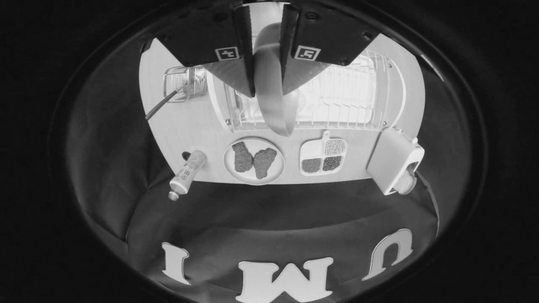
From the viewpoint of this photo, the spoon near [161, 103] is 222 mm away.
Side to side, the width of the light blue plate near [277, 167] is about 215 mm.
